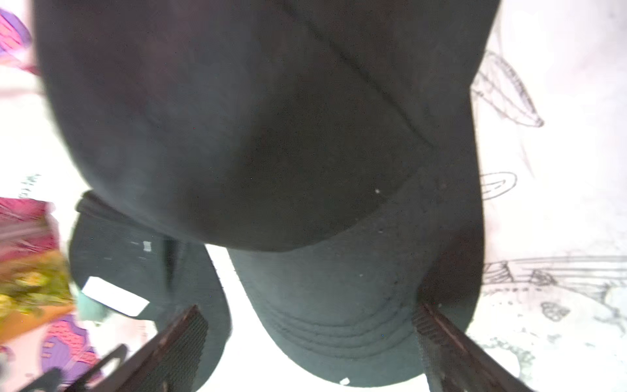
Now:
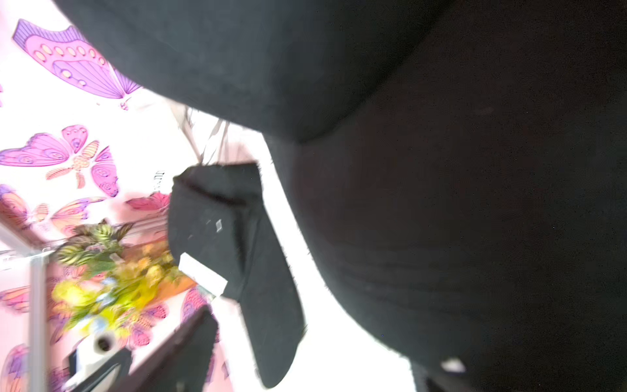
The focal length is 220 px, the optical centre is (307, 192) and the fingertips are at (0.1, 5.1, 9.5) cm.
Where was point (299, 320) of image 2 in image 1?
[227, 323]
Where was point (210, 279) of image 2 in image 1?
[127, 301]
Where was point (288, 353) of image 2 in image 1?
[217, 351]
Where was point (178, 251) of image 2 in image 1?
[84, 274]
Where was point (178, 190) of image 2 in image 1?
[90, 208]
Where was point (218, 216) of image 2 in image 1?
[146, 236]
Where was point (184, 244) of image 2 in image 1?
[96, 267]
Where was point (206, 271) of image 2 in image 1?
[122, 294]
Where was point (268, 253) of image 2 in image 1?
[198, 269]
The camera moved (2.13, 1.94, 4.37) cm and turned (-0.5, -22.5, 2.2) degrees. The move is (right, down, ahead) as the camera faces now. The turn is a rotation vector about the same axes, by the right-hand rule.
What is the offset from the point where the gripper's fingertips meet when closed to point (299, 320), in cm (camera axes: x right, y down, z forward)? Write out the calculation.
In image 1: (227, 323)
Lens distortion: small
Corrected for the turn = (227, 323) rotated by (0.5, 22.5, -2.2) degrees = (321, 314)
Disparity in x = 321 - 299 = 22 px
Pixels from centre = 321 - 307 = 14 px
Depth = (focal length * move right - pixels from centre * move ahead) / disparity = (220 * 2.13 - 14 * 4.37) / 22 = (468.6 - 61.18) / 22 = 407.42 / 22 = 18.5 cm
Right of the camera ~ -0.7 cm
Down from the camera ~ 10.0 cm
Offset = (right, down, depth) - fingertips = (-0.7, 10.0, 18.5) - (0.1, 5.1, 9.5) = (-0.8, 4.9, 9.0) cm
Is that point where the fingertips would close? no
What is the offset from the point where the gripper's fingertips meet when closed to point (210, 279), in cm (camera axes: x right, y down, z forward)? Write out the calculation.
In image 1: (127, 301)
Lens distortion: small
Corrected for the turn = (127, 301) rotated by (0.5, 22.5, -2.2) degrees = (244, 282)
Disparity in x = 244 - 210 = 34 px
Pixels from centre = 244 - 307 = -63 px
Depth = (focal length * move right - pixels from centre * move ahead) / disparity = (220 * 2.13 - (-63) * 4.37) / 34 = (468.6 - (-275.31)) / 34 = 743.91 / 34 = 21.9 cm
Right of the camera ~ -9.7 cm
Down from the camera ~ 8.0 cm
Offset = (right, down, depth) - fingertips = (-9.7, 8.0, 21.9) - (0.1, 5.1, 9.5) = (-9.8, 2.9, 12.4) cm
Is that point where the fingertips would close? no
